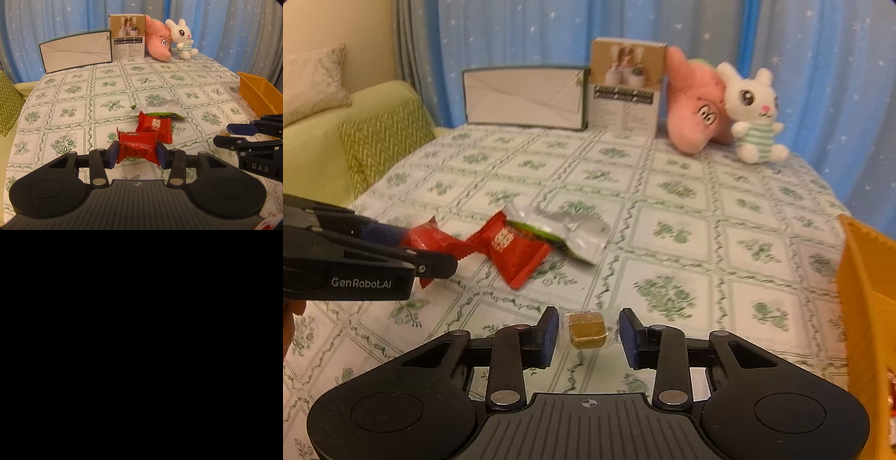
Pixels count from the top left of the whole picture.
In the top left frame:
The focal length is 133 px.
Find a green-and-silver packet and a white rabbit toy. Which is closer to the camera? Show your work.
Green-and-silver packet: pixel (157, 109), depth ≈ 24.7 cm
White rabbit toy: pixel (184, 39), depth ≈ 46.8 cm
Comparison: 24.7 < 46.8
Answer: green-and-silver packet
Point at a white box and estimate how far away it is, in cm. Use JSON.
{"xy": [76, 53], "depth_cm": 40.3}
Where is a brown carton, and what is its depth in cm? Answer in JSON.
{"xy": [128, 39], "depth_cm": 44.4}
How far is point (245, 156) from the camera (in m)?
0.10
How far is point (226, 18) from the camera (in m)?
0.57
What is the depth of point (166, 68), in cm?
43.0
